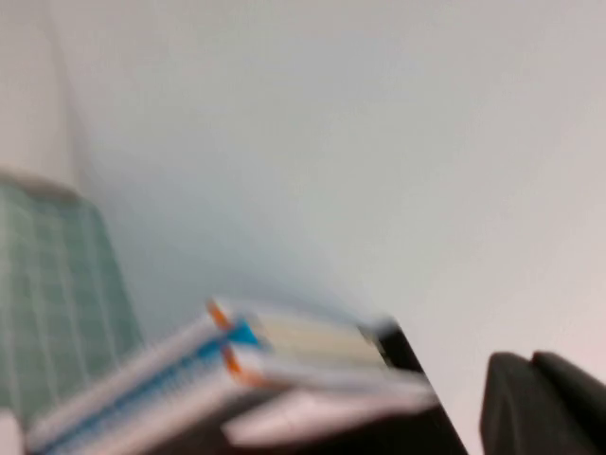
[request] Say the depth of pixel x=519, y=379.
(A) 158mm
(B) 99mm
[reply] B
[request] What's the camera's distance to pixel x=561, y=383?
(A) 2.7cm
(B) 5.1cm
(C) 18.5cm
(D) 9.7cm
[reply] D
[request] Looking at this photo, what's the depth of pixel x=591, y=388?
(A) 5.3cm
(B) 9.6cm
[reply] B
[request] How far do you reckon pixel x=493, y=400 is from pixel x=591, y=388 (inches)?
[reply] 0.7in
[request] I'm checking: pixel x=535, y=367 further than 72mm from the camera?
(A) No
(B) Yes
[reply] B
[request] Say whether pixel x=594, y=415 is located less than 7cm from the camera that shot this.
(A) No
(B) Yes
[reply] A
